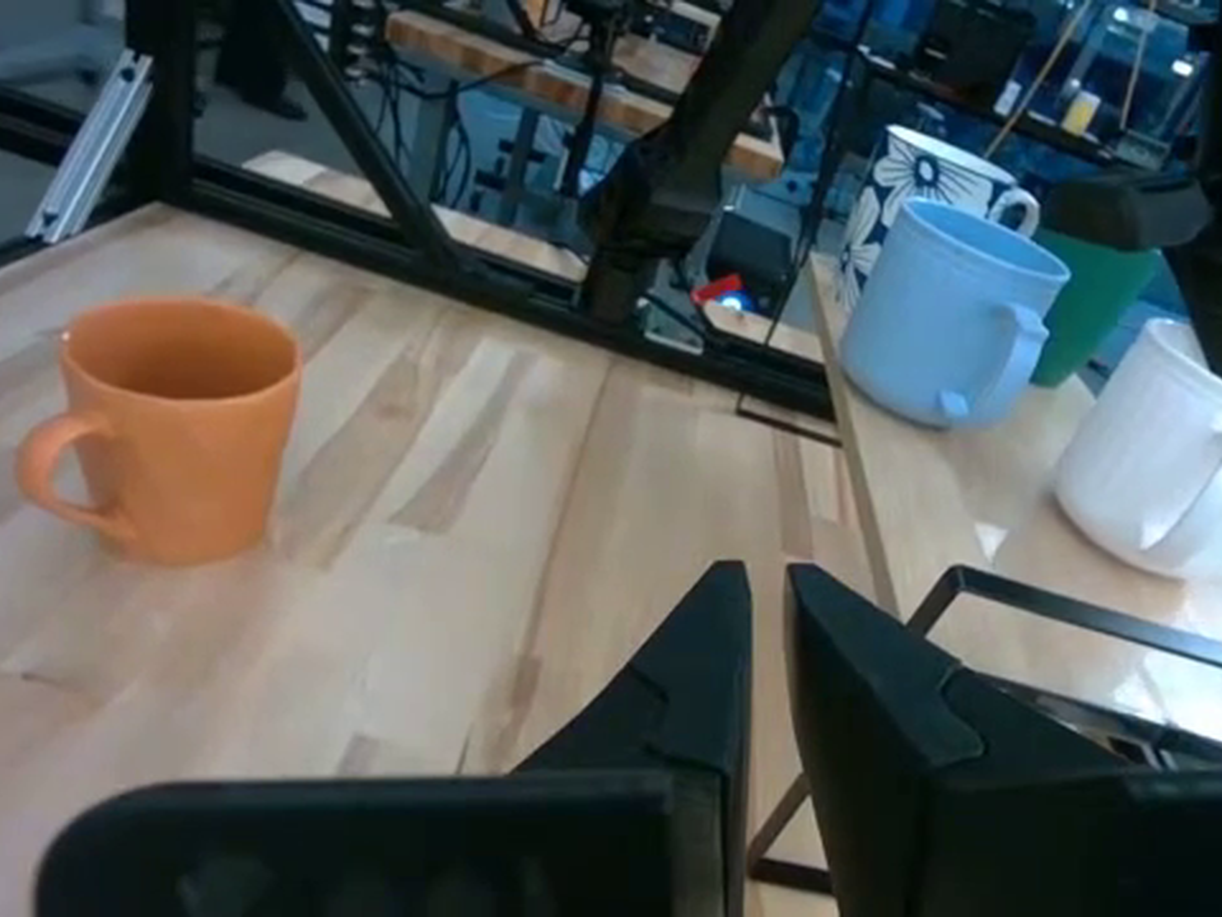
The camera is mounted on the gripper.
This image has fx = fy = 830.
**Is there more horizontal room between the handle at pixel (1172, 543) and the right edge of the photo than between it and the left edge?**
no

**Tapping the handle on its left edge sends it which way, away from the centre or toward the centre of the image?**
away from the centre

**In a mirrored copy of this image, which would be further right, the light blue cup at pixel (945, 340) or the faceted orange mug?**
the faceted orange mug

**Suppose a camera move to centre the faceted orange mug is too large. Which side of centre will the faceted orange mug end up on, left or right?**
right

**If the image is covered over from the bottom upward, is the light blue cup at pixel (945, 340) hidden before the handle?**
no

